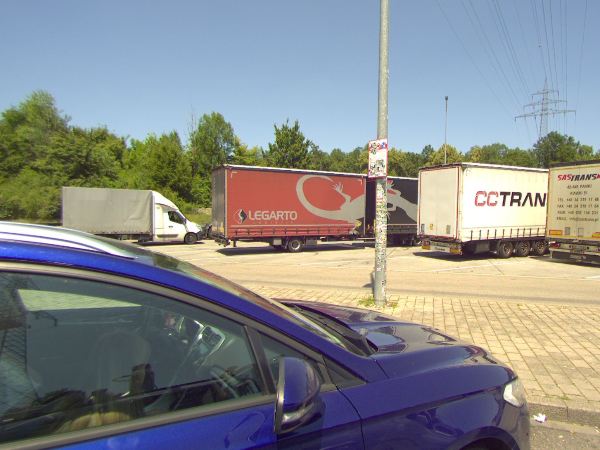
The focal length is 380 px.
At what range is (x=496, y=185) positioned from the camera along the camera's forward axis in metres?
16.3

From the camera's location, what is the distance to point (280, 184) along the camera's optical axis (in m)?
18.7

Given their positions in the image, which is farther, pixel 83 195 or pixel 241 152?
pixel 241 152

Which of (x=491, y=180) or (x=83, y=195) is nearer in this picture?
(x=491, y=180)

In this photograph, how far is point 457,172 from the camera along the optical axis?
15.3 m

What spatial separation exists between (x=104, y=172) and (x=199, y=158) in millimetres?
9206

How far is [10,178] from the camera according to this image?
38978mm

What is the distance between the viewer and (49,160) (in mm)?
38387

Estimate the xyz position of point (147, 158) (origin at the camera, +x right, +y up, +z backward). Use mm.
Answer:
(-14973, 6325, -39176)

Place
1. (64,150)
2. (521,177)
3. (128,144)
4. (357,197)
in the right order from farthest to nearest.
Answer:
(128,144)
(64,150)
(357,197)
(521,177)

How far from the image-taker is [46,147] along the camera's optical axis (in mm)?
38107

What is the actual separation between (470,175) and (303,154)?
3121 centimetres

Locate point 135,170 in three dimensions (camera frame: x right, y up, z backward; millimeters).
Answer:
(-16799, 5339, -40818)

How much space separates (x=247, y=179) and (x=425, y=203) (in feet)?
27.1

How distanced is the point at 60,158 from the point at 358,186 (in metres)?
32.4

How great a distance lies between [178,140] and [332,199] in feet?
108

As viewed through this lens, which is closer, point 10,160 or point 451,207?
point 451,207

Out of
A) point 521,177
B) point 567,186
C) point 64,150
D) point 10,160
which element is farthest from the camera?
point 10,160

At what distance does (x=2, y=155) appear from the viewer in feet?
135

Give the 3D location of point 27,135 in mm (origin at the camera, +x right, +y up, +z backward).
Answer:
(-29034, 9208, -43617)

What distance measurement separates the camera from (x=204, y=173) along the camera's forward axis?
4205 cm

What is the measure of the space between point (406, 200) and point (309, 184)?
258 inches

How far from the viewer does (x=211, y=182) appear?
1967 cm
